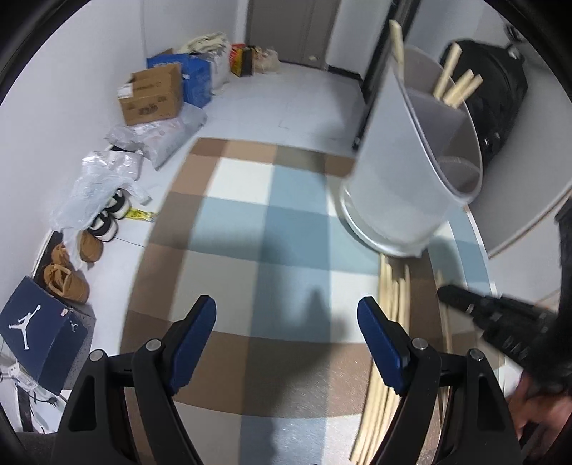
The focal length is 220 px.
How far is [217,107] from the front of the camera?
1046mm

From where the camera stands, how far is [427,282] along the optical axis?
199mm

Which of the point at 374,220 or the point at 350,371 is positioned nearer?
the point at 350,371

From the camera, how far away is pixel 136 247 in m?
0.596

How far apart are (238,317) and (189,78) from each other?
44.92 inches

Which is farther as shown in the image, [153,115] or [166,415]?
[153,115]

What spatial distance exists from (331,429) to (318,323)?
0.300 feet

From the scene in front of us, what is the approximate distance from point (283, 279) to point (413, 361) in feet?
0.420

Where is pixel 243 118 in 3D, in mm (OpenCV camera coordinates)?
(-222, -662, 1012)

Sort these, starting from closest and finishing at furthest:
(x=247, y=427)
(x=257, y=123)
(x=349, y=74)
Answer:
(x=247, y=427) < (x=257, y=123) < (x=349, y=74)

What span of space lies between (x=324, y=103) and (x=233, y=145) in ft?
4.377

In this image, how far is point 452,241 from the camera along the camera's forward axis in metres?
0.235

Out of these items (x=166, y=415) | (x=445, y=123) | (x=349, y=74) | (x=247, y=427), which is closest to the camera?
(x=166, y=415)

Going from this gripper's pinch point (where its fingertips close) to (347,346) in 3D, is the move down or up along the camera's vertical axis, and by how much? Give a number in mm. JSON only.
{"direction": "down", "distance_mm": 48}

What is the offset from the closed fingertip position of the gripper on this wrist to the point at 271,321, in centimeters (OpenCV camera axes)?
(-1.1, 2.5, 3.1)

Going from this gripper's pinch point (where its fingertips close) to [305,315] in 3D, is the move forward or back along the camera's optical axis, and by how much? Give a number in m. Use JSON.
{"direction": "forward", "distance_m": 0.038}

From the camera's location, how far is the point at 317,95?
4.315 ft

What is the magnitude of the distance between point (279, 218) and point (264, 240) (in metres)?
0.029

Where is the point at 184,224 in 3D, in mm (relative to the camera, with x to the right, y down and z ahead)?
(-94, -18, 190)

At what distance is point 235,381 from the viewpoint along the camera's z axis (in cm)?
13.4

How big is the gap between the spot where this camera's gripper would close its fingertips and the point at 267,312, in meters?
0.041

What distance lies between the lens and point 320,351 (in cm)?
15.5

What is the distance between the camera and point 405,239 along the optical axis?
0.179m

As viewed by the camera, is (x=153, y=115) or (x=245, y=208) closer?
(x=245, y=208)

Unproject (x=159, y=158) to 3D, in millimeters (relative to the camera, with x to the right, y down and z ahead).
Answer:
(-501, -339, 731)

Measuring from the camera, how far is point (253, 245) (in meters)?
0.192

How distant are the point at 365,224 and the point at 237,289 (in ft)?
0.411
